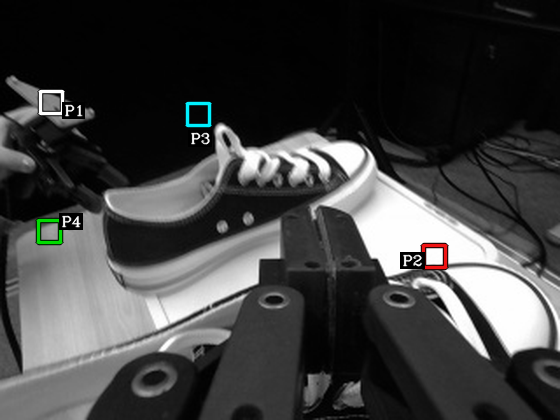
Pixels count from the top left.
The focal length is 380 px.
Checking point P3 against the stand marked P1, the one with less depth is the stand marked P1.
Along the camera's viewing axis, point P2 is 0.31 meters out.
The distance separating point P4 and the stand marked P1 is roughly 0.28 meters.
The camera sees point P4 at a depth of 0.64 meters.
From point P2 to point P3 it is 1.45 meters.
